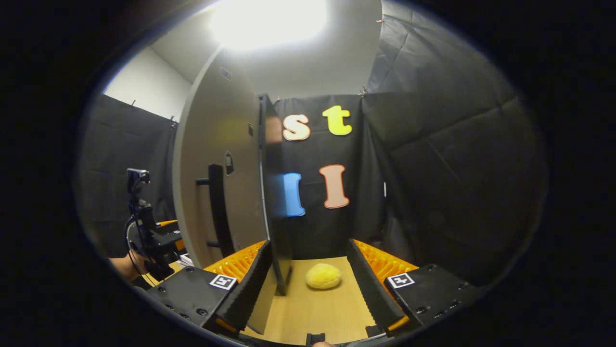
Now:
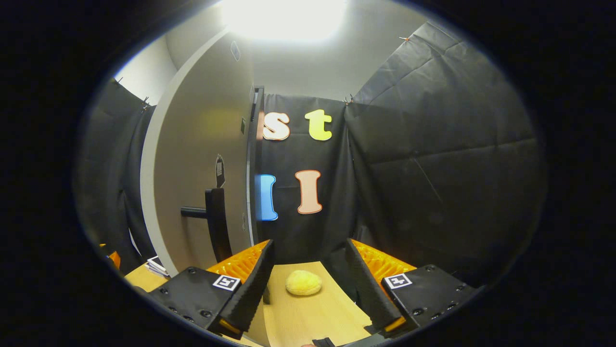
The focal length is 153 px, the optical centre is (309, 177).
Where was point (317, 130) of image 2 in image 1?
[336, 126]
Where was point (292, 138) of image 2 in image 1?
[314, 136]
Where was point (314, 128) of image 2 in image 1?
[333, 124]
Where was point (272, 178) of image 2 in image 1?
[297, 176]
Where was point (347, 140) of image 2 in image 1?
[368, 132]
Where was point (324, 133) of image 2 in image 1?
[343, 127]
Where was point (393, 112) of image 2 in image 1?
[398, 95]
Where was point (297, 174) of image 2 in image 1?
[321, 170]
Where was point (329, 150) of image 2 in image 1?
[351, 143]
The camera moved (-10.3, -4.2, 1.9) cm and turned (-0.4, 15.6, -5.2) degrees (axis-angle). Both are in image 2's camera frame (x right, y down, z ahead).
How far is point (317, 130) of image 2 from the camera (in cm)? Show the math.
In image 1: (336, 126)
Lens distortion: too large to triangulate
Estimated depth ≈ 97.9 cm
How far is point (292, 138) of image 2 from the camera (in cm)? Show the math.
In image 1: (314, 136)
Lens distortion: too large to triangulate
Estimated depth ≈ 91.9 cm
